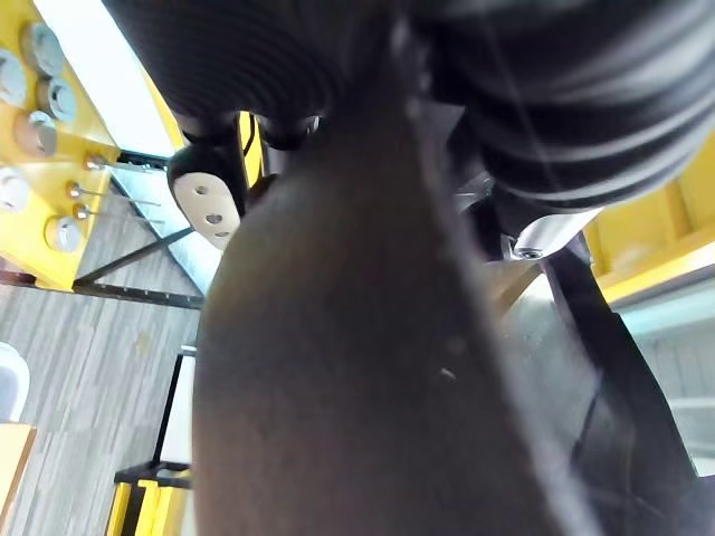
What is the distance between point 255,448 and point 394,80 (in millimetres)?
76

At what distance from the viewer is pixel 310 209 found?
72mm

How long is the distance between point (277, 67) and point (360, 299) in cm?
4.8

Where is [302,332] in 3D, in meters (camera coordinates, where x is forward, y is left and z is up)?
(0.069, 0.013, -0.011)

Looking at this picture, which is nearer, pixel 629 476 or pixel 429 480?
pixel 429 480

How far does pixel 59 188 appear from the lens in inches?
30.45

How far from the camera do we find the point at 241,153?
0.319 ft

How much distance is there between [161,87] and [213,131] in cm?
1.5

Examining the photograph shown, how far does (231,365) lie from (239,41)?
0.064 meters

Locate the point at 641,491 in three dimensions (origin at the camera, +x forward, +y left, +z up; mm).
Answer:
(127, -104, -80)

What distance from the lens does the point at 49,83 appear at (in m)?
0.683

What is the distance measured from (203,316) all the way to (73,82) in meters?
1.009

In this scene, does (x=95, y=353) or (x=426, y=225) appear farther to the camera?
(x=95, y=353)

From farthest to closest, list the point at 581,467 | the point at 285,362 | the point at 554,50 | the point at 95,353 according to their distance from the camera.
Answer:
1. the point at 95,353
2. the point at 581,467
3. the point at 285,362
4. the point at 554,50

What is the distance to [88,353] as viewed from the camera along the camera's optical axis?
128.3cm

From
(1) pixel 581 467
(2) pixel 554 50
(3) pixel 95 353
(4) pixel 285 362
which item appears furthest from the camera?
(3) pixel 95 353

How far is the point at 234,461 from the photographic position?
71 mm

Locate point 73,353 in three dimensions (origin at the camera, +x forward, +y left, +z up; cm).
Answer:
(119.7, 103.0, -26.0)

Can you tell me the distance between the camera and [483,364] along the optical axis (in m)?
0.056

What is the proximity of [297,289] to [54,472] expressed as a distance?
1668mm

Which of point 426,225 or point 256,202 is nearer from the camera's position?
point 426,225

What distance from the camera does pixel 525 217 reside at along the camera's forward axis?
85 mm

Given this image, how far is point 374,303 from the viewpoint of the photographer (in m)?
0.064
